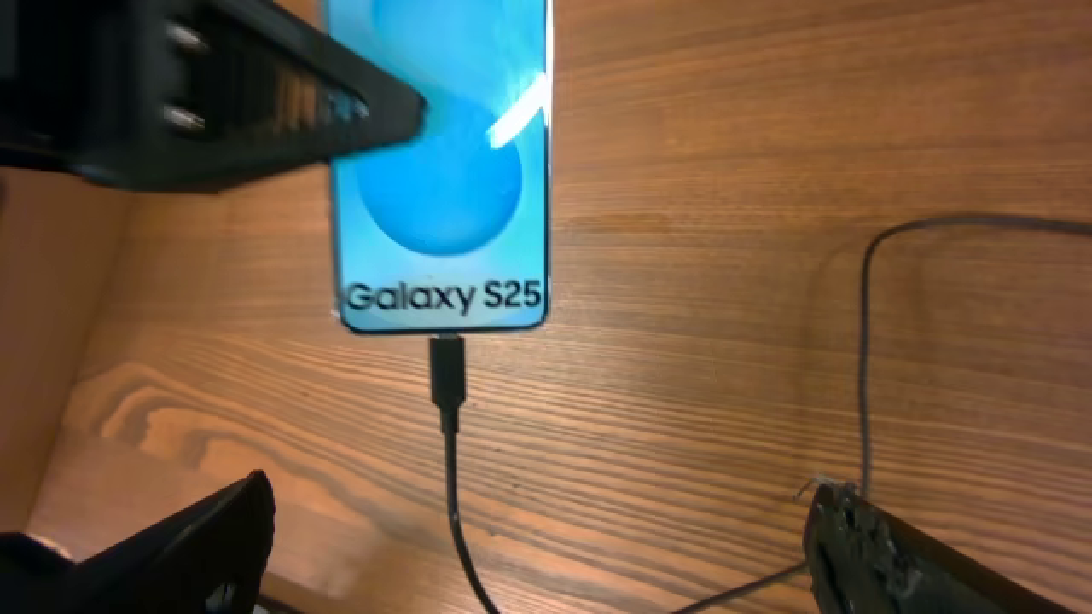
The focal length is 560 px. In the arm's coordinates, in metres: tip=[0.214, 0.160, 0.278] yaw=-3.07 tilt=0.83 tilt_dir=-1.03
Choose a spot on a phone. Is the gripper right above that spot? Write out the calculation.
Phone: pixel (441, 196)
Going straight down, the gripper lands at: (747, 482)
Gap right in the picture ~ -0.053 m
Gap up in the picture ~ 0.088 m
Picture right, in the arm's axes = (cos(yaw), sin(yaw)) = (cos(-3.07), sin(-3.07)) = (-0.997, -0.072)
Picture up, in the arm's axes = (-sin(yaw), cos(yaw)) = (0.072, -0.997)
Move = gap right * picture right + gap up * picture up = -0.053 * (-0.997, -0.072) + 0.088 * (0.072, -0.997) = (0.059, -0.084) m
Goal = tip + move = (0.214, 0.160) + (0.059, -0.084) = (0.273, 0.076) m
Length of the move = sqrt(0.059**2 + (-0.084)**2) = 0.103 m
Lined up (within 0.02 m)? 0.103 >= 0.02, so no
